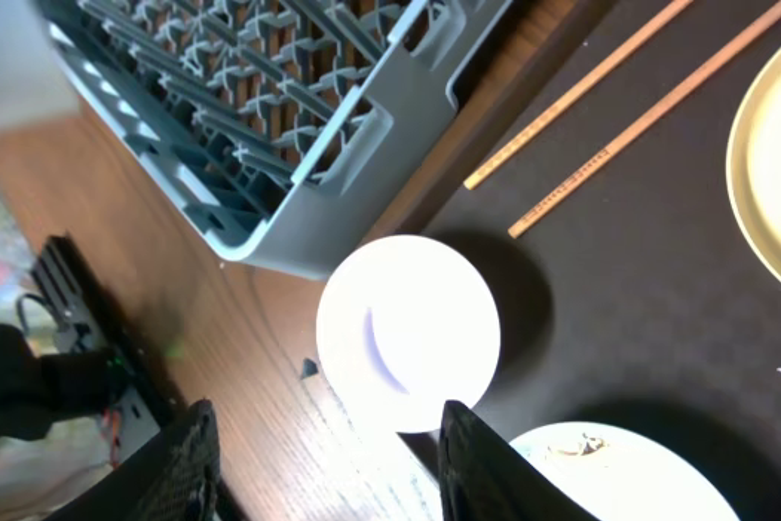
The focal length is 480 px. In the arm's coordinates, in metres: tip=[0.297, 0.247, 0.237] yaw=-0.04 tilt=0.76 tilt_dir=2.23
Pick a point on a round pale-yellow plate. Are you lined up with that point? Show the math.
Round pale-yellow plate: at (763, 156)
Spot straight below the gripper: (526, 364)
Gap right in the image: about 0.121 m
Gap up in the image: about 0.111 m
Image right, in the arm's axes = (cos(yaw), sin(yaw)) = (cos(-0.04), sin(-0.04)) = (0.999, -0.040)
Image up, in the arm's axes = (-sin(yaw), cos(yaw)) = (0.040, 0.999)
Move = gap right * image right + gap up * image up = 0.121 * (0.999, -0.040) + 0.111 * (0.040, 0.999) = (0.125, 0.106) m
Goal = tip + move = (0.297, 0.247) + (0.125, 0.106) = (0.422, 0.353) m
Distance to move = sqrt(0.125^2 + 0.106^2) = 0.164 m
Lined up (within 0.02 m)? 0.164 >= 0.02, so no
